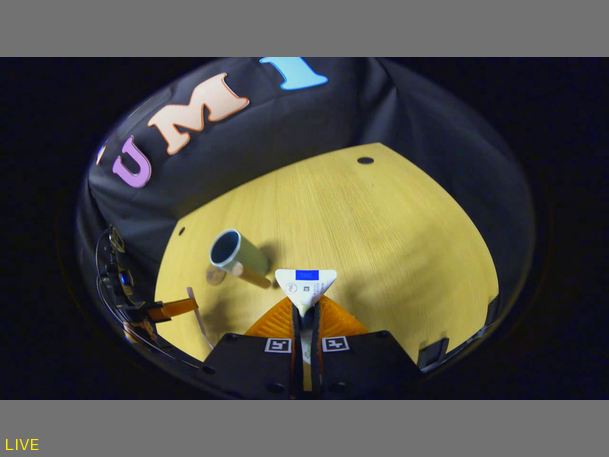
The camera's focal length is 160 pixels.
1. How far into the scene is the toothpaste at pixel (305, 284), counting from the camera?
11.6 centimeters
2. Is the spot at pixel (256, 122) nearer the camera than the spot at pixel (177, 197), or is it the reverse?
the spot at pixel (256, 122)
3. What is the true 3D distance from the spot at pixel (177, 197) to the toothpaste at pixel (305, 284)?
74.6 centimeters
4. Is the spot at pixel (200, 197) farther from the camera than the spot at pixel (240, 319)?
yes
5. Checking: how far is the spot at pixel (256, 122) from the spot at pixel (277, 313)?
56.0 centimeters
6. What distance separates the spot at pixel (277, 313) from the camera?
10.0 centimeters
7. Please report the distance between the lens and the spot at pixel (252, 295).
25.0 centimeters
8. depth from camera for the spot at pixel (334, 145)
48.3 centimeters
